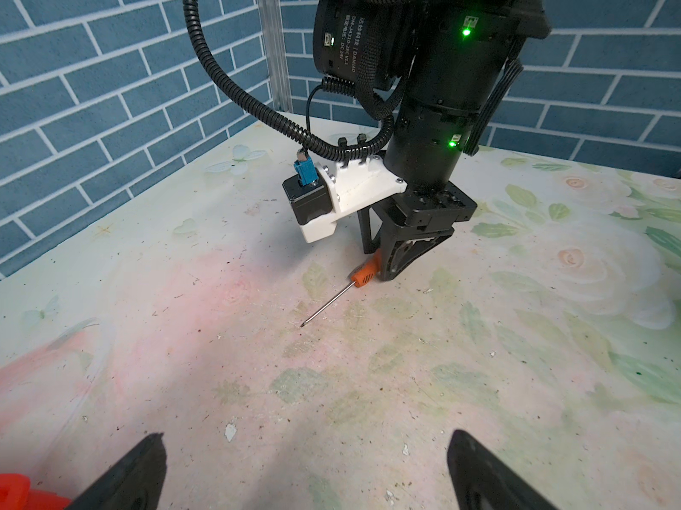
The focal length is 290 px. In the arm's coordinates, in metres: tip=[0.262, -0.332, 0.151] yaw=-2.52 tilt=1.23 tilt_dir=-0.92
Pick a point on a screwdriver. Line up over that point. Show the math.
Screwdriver: at (364, 275)
Where the gripper would land: (322, 506)
Error right in the picture ≈ 0.056 m
Error up in the picture ≈ 0.183 m
Picture right, in the arm's axes = (cos(yaw), sin(yaw)) = (cos(-2.52), sin(-2.52)) = (-0.813, -0.582)
Picture up, in the arm's axes = (-sin(yaw), cos(yaw)) = (0.582, -0.813)
Move = error right * picture right + error up * picture up = 0.056 * (-0.813, -0.582) + 0.183 * (0.582, -0.813) = (0.061, -0.181) m
New position = tip + move = (0.262, -0.332) + (0.061, -0.181) = (0.323, -0.513) m
Length of the move = sqrt(0.061^2 + (-0.181)^2) = 0.191 m
Lined up to begin with (within 0.02 m)? 0.191 >= 0.02, so no
